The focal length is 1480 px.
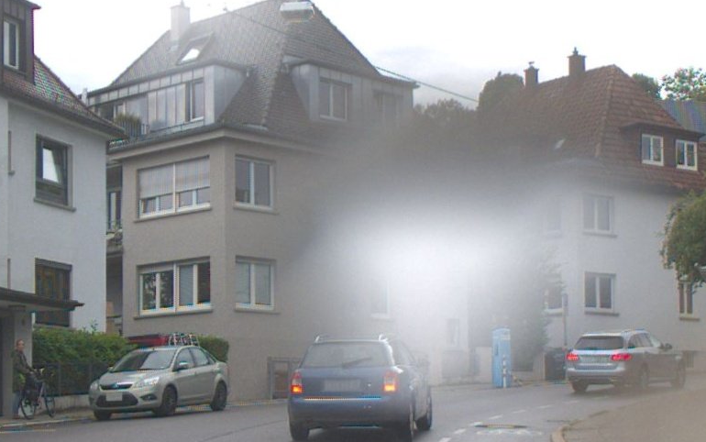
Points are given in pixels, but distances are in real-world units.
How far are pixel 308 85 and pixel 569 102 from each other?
2004 cm

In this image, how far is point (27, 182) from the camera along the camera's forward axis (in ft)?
119

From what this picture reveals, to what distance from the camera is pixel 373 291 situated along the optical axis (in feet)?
164

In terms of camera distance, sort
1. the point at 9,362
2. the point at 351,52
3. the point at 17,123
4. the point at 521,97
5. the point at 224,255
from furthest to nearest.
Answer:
1. the point at 521,97
2. the point at 351,52
3. the point at 224,255
4. the point at 17,123
5. the point at 9,362

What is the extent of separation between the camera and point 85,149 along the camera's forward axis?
39.2 metres

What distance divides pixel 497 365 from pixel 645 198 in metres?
16.7

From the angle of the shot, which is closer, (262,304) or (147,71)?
(262,304)

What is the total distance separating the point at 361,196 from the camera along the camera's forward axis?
50119mm

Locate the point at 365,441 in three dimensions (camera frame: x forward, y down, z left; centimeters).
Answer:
(1994, 285, -17)

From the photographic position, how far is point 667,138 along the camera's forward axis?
208ft

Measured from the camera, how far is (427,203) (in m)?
52.7

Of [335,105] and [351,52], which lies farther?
[351,52]

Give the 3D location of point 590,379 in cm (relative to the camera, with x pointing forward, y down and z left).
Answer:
(3539, 360, -566)

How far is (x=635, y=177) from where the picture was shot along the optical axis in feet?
198

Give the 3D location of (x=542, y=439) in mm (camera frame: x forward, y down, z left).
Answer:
(20573, 2896, -2622)

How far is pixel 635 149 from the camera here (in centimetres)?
6228

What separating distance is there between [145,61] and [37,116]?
67.3 feet

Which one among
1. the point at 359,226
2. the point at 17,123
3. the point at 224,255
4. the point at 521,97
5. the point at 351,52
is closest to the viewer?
the point at 17,123

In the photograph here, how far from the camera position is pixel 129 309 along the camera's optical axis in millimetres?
48146

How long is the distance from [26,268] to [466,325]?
70.5 ft

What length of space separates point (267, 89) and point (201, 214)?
521 centimetres

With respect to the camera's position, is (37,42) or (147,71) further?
(147,71)

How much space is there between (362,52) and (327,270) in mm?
9273
